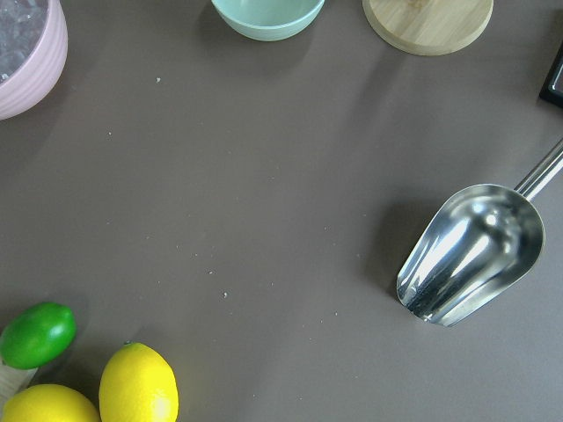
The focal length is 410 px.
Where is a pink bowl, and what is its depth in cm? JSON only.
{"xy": [28, 85], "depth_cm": 39.0}
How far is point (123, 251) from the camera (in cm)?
42.7
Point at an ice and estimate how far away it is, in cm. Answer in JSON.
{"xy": [22, 17], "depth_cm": 42.0}
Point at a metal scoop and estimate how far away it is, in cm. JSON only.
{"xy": [481, 241], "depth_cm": 39.8}
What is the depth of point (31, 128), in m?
0.46
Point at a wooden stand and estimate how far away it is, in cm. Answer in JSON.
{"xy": [419, 26], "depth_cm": 46.0}
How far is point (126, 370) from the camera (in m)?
0.35
